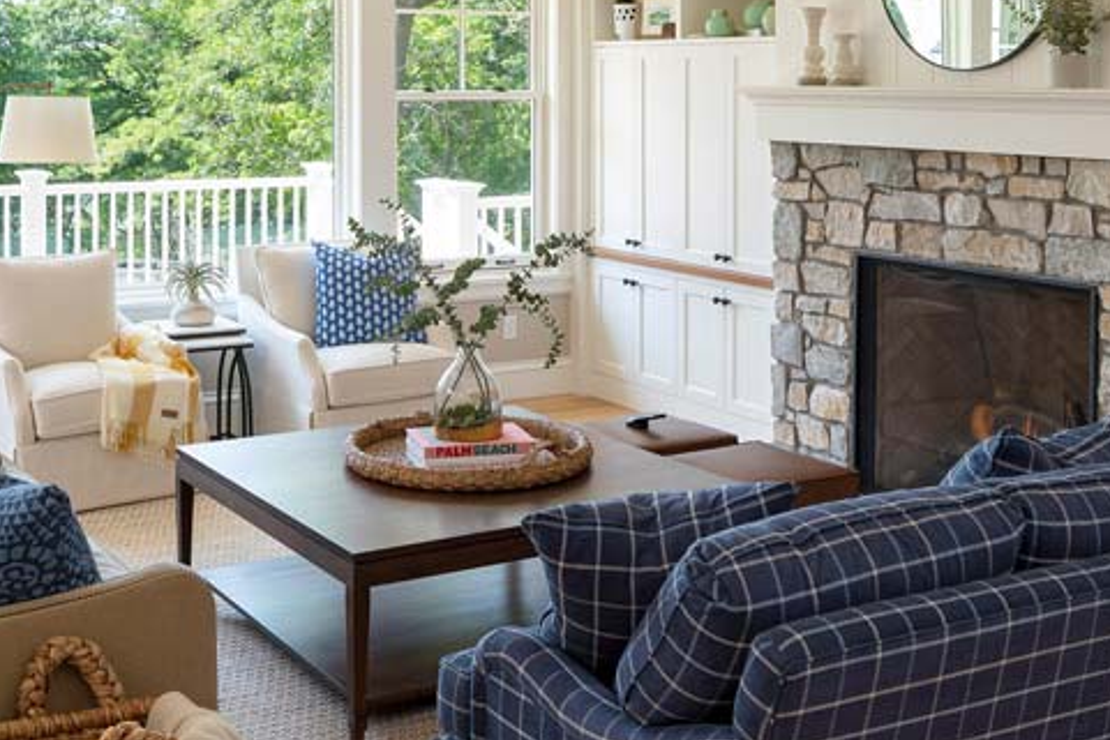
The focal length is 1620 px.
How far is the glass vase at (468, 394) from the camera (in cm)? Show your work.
Opposite edges: (468, 345), (468, 442)
Real size ≈ 25.4 cm
Apparent size = 442 - 345 = 97 px
Distance = focal length · real size / apparent size = 1620 · 25.4 / 97 = 424.2 cm
